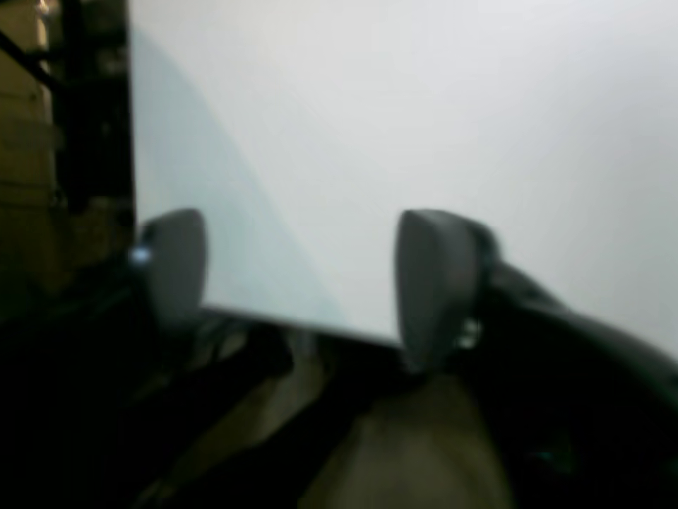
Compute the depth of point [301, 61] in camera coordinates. 20.9 cm
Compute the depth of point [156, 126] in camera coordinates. 26.2 cm
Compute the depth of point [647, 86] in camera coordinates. 15.0 cm
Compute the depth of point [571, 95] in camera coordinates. 16.0 cm
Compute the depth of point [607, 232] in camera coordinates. 15.9 cm
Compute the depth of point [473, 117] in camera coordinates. 17.6 cm
